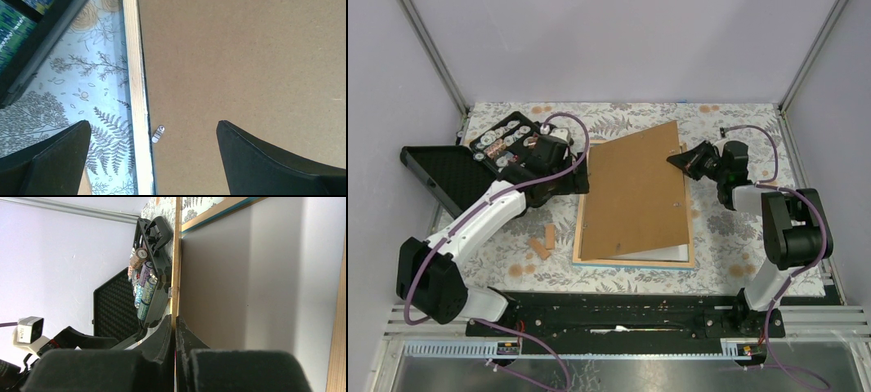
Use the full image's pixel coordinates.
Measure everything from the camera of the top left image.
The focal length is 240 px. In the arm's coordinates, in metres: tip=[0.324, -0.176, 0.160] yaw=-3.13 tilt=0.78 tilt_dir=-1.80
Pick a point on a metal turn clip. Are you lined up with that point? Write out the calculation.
Metal turn clip: pixel (159, 133)
Where the gripper would land if it went straight down: (131, 96)
Gap right in the picture: about 0.032 m
Gap up in the picture: about -0.045 m
Picture right, in the arm's axes = (cos(yaw), sin(yaw)) = (cos(-3.13), sin(-3.13)) = (-1.000, -0.012)
Picture up, in the arm's axes = (-sin(yaw), cos(yaw)) = (0.012, -1.000)
Move = gap right * picture right + gap up * picture up = 0.032 * (-1.000, -0.012) + (-0.045) * (0.012, -1.000) = (-0.033, 0.045) m
Goal = tip + move = (0.324, -0.176) + (-0.033, 0.045) = (0.291, -0.131) m
Distance to move = sqrt((-0.033)^2 + 0.045^2) = 0.056 m
Lined up (within 0.02 m)? 0.056 >= 0.02, so no
